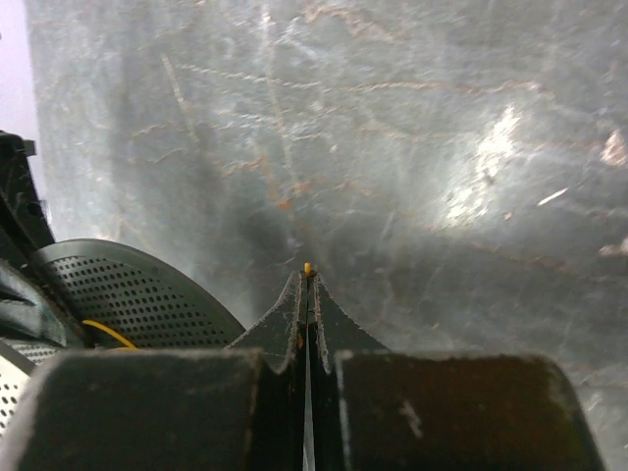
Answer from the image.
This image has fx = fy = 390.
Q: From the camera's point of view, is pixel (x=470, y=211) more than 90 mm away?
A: yes
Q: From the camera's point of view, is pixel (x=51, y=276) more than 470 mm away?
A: no
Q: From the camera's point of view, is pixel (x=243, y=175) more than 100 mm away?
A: yes
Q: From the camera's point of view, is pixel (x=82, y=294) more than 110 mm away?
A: yes
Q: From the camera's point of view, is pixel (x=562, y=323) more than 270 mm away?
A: no
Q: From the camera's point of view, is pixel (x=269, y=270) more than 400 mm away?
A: no
